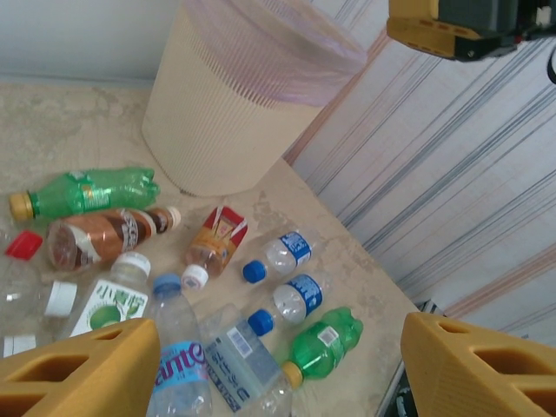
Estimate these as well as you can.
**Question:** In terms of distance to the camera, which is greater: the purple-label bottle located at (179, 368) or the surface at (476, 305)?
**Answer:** Given the purple-label bottle located at (179, 368) and the surface at (476, 305), the farther one from the lens is the surface at (476, 305).

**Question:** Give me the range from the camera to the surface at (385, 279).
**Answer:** From the viewpoint of this photo, the surface at (385, 279) is 71.7 cm away.

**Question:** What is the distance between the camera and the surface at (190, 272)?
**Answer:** The camera sees the surface at (190, 272) at a depth of 41.3 cm.

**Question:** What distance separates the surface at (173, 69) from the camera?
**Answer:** From the lens, the surface at (173, 69) is about 49.2 cm away.

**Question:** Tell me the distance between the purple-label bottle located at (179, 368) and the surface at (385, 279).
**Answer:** The actual distance between the purple-label bottle located at (179, 368) and the surface at (385, 279) is close to 52.5 cm.

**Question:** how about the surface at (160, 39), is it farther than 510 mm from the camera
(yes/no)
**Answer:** Yes

